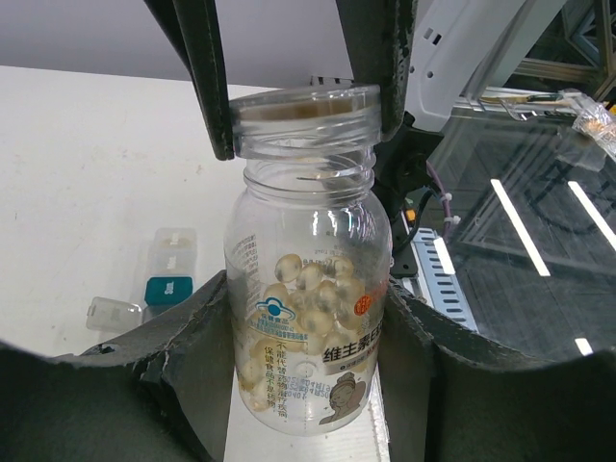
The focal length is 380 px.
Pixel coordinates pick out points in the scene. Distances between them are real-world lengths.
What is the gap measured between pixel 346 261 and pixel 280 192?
0.025 metres

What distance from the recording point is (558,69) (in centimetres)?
212.9

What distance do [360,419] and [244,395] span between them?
0.224 metres

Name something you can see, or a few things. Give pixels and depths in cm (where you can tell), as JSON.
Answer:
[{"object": "clear bottle", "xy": [308, 290]}, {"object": "teal container", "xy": [168, 290], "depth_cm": 33.7}]

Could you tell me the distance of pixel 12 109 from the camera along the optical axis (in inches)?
19.24

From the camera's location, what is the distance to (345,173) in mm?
90

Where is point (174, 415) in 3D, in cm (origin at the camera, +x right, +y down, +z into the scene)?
(-2.7, 3.6, 7.5)

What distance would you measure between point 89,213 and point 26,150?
0.134 meters

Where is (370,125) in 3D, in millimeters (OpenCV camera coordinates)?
(15, -26, 90)

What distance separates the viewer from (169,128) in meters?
0.509

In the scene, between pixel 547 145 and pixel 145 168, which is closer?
pixel 145 168

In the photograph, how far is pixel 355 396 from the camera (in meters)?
0.120

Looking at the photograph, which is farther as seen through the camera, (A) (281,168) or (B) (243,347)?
(B) (243,347)

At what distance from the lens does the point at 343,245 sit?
0.097 meters

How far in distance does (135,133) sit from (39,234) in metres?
0.181

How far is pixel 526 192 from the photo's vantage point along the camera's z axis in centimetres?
54.3

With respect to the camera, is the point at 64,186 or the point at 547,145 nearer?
the point at 64,186

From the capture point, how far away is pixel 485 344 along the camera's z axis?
0.261 ft
